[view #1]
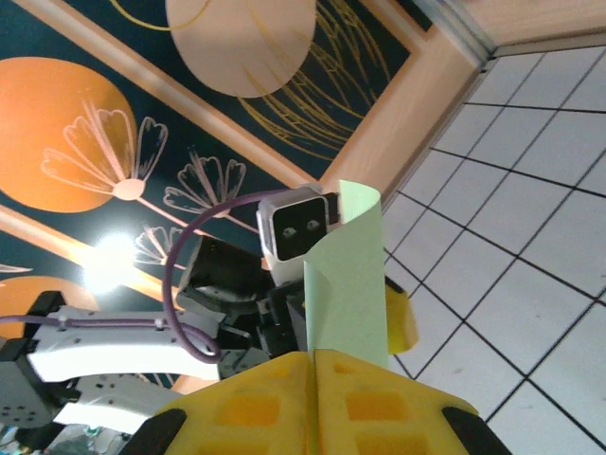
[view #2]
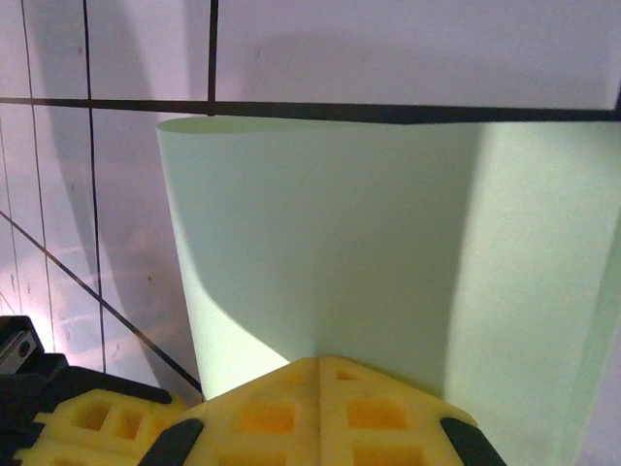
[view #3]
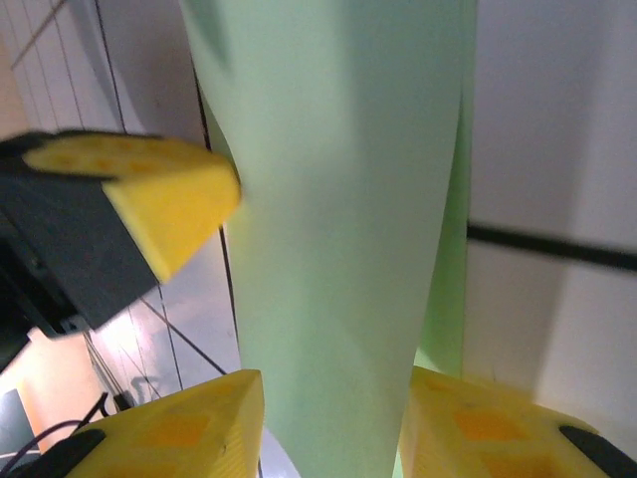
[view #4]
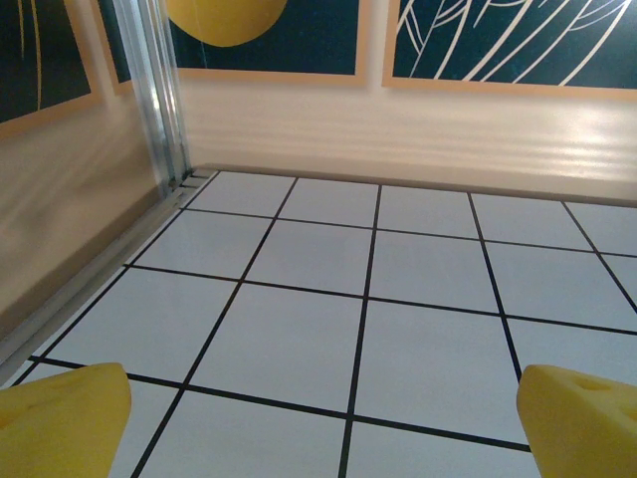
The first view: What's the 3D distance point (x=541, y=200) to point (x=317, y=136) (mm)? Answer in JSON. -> {"estimate_mm": 414}
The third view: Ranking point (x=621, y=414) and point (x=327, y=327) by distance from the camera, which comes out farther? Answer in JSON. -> {"estimate": "point (x=327, y=327)"}
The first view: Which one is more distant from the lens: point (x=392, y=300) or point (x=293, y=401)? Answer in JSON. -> {"estimate": "point (x=392, y=300)"}
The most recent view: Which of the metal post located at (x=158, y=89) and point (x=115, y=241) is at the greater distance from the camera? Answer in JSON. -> {"estimate": "metal post located at (x=158, y=89)"}
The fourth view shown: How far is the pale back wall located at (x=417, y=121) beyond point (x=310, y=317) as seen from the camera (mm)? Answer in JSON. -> {"estimate_mm": 168}
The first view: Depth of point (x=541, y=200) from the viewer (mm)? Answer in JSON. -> {"estimate_mm": 456}
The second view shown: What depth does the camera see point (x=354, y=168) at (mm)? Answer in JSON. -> {"estimate_mm": 75}
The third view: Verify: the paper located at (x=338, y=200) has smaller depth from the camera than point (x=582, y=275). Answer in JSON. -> {"estimate": false}
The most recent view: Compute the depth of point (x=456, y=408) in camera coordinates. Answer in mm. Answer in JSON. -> {"estimate_mm": 223}
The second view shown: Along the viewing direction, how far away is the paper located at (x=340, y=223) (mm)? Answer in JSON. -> {"estimate_mm": 80}
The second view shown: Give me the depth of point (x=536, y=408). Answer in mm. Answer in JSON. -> {"estimate_mm": 63}
